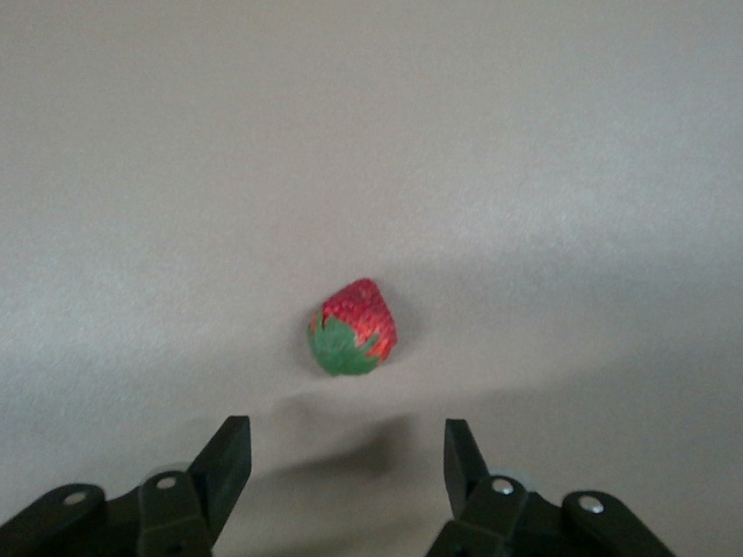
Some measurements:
how far to strafe and how far to raise or lower to aim at the strawberry seen at (x=352, y=333)
No need to be exact.

right 0 inches; up 2 inches

